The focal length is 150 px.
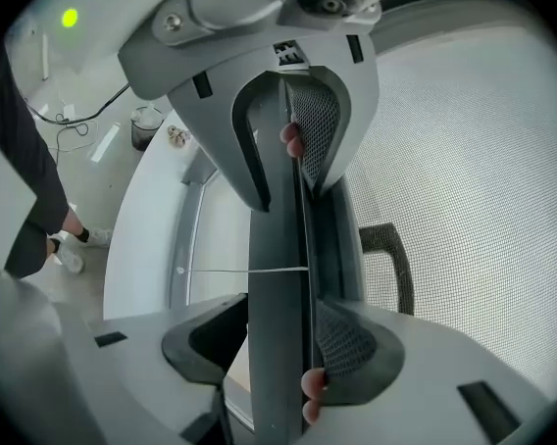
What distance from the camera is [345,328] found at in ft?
0.205

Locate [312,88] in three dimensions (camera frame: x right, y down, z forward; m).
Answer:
(0.022, -0.086, 0.075)

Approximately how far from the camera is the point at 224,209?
55.3cm

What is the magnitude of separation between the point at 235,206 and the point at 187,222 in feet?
1.009

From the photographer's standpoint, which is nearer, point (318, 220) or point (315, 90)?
point (315, 90)

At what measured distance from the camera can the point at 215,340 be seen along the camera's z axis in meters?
0.065

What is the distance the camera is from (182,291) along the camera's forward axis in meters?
0.547

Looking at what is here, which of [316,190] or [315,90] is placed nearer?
[315,90]

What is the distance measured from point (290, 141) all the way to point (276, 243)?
3.45 inches

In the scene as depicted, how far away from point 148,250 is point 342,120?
0.797m

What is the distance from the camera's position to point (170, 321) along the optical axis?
0.052 metres

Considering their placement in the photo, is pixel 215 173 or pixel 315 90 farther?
pixel 215 173

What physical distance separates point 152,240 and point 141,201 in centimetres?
19.2

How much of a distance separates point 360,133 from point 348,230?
0.068 meters

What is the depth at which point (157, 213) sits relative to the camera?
0.581 m

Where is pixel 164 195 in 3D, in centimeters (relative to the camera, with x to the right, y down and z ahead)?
(-55.4, -13.2, 60.9)

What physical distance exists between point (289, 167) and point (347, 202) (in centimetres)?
6.4

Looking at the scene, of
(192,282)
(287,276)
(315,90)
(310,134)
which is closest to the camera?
(315,90)

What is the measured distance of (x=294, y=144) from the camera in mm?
108

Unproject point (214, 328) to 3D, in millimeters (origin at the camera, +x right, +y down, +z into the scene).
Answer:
(-35, 57, 66)

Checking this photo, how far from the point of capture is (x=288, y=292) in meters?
0.114

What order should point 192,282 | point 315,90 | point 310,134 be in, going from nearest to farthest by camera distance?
point 315,90 → point 310,134 → point 192,282

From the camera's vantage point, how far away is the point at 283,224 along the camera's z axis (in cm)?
13.0
